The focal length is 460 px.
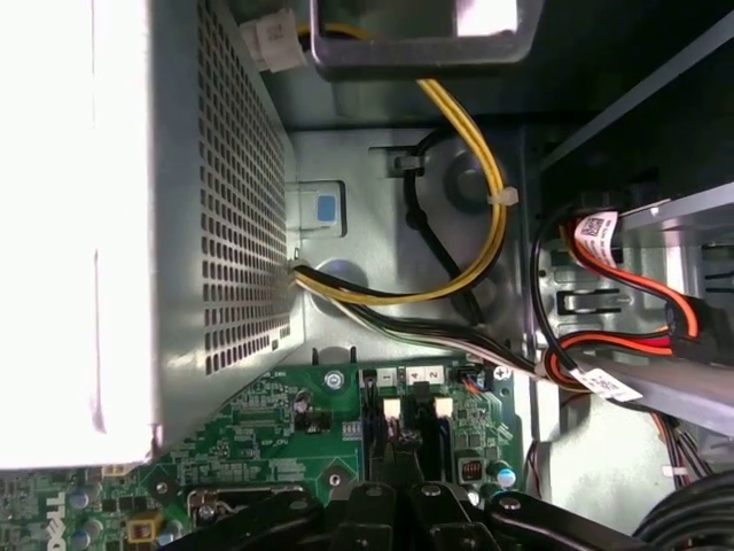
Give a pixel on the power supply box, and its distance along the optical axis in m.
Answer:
(172, 172), 0.066 m

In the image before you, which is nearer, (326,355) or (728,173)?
(728,173)

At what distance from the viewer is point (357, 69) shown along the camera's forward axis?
0.205 ft

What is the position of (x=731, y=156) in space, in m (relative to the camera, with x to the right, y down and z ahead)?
(0.083, -0.028, 0.102)

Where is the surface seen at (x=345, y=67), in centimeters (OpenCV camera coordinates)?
(-0.3, -3.0, 6.2)

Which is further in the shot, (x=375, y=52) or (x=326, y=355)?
(x=326, y=355)

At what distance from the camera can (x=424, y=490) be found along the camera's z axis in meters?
0.109

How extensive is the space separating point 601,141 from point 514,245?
0.067 meters

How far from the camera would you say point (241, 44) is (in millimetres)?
112

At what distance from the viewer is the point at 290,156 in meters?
0.188

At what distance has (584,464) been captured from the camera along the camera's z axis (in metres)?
0.213

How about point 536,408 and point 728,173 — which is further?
point 536,408

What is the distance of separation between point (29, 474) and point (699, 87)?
0.907 ft

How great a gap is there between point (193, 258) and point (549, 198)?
0.543 ft

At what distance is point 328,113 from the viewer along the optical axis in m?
0.196

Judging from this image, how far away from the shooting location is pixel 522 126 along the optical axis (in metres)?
0.209

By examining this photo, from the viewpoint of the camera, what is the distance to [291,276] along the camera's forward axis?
179mm

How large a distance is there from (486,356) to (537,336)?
0.031 metres
